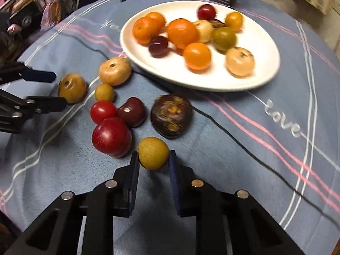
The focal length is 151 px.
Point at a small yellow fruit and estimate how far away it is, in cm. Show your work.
Position in the image: (153, 153)
Edges: (150, 137), (157, 169)
Apparent size = sqrt((157 - 150)^2 + (169 - 137)^2) = 33 px
Actual size: about 2.6 cm
Depth = focal length * actual size / apparent size = 151 * 2.6 / 33 = 11.9 cm
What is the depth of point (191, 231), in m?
0.108
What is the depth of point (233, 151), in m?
0.137
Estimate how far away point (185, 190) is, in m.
0.072
